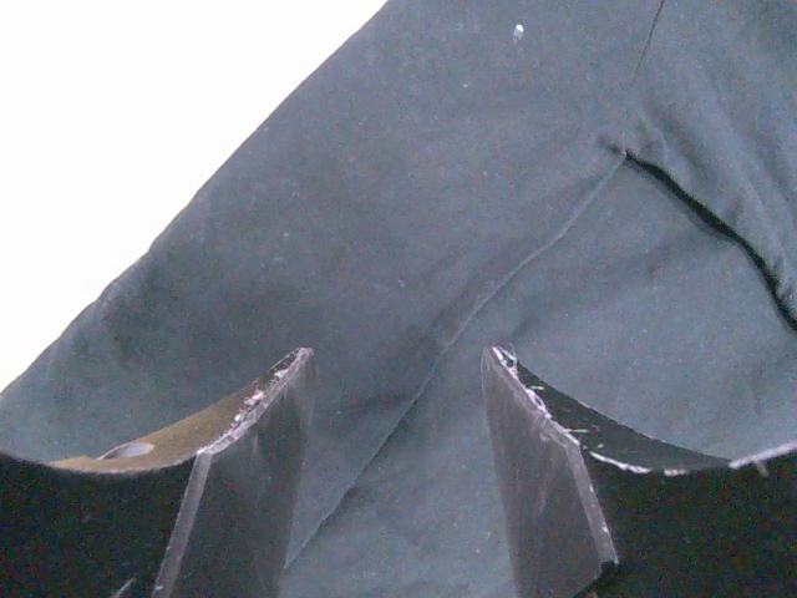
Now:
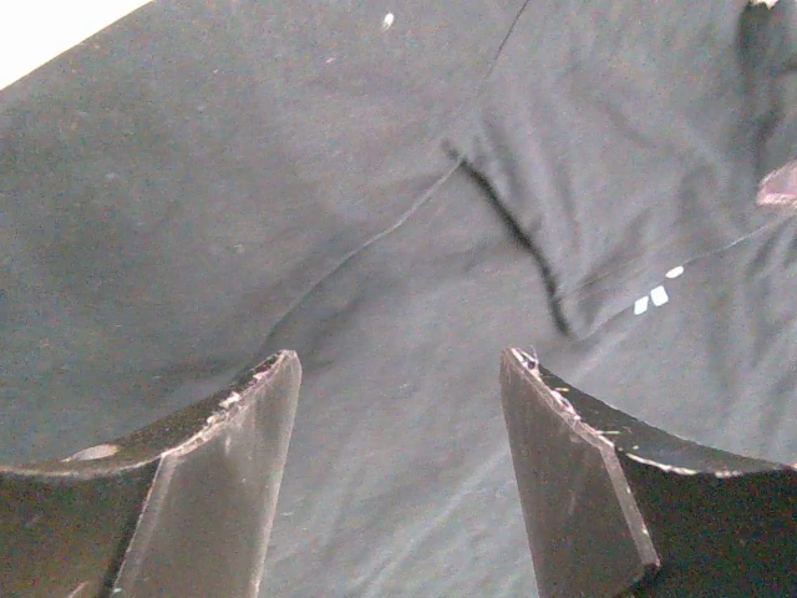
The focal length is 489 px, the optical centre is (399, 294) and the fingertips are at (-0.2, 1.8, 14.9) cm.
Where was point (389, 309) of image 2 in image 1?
[564, 327]
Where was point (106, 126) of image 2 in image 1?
[279, 192]
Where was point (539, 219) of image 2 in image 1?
[739, 202]
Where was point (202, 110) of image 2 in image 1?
[353, 160]
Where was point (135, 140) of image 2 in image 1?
[302, 199]
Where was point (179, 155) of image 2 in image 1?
[340, 205]
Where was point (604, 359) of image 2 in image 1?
out of view
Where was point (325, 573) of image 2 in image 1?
out of view
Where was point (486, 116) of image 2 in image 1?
[648, 98]
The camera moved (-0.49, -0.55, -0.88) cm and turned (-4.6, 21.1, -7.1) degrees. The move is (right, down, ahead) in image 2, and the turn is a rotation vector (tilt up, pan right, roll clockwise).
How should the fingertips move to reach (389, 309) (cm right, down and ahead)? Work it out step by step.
Same point in image 1: (564, 327)
Lens distortion: small, but there's too little parallax to triangulate reliably
Depth ~ 20.9 cm
Right of the camera = (x - centre x) * depth / focal length = (389 - 399) * 20.9 / 489 = -0.4 cm
Down from the camera = (y - centre y) * depth / focal length = (309 - 294) * 20.9 / 489 = 0.6 cm
From the fingertips = (right, down, depth) - fingertips = (-0.4, 0.6, 20.9) - (-0.2, 1.8, 14.9) = (-0.2, -1.2, 6.0) cm
Between the fingers? no
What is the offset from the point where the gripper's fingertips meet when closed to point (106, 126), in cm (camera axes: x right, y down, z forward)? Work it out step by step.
Same point in image 1: (279, 192)
Lens distortion: small
Corrected for the turn = (279, 192) rotated by (4.6, -21.1, 7.1) degrees = (73, 98)
Shift in x = 73 - 106 = -33 px
Pixels from centre = 73 - 399 = -326 px
Depth = (focal length * move right - pixels from centre * move ahead) / shift = (489 * (-0.49) - (-326) * (-0.88)) / (-33) = (-239.61 - 286.88) / (-33) = -526.49 / (-33) = 16.0 cm
Right of the camera = (x - centre x) * depth / focal length = (106 - 399) * 16.0 / 489 = -9.6 cm
Down from the camera = (y - centre y) * depth / focal length = (126 - 294) * 16.0 / 489 = -5.5 cm
From the fingertips = (right, down, depth) - fingertips = (-9.6, -5.5, 16.0) - (-0.2, 1.8, 14.9) = (-9.4, -7.3, 1.1) cm
Between the fingers? no
